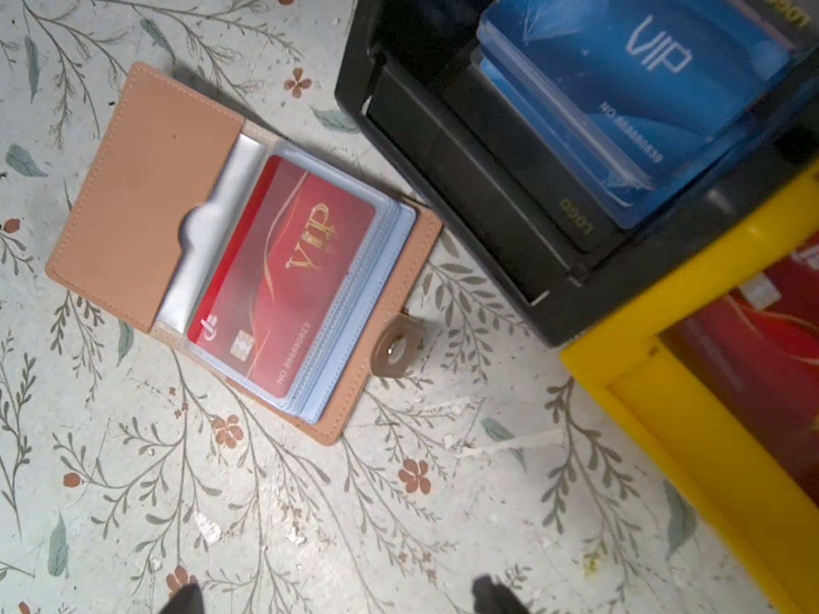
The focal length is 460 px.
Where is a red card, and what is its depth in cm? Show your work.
Location: (302, 225)
Opposite edges: (234, 370), (324, 180)
Size in pixels = √((324 − 234)² + (370 − 180)²) = 210 px
Physical size ≈ 8.7 cm
Distance = focal length × physical size / size in pixels = 460 × 8.7 / 210 = 19.1 cm
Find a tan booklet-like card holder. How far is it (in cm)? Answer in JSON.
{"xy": [173, 134], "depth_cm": 21.7}
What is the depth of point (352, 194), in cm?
19.7
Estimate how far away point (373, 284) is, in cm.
19.9
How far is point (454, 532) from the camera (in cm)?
19.2
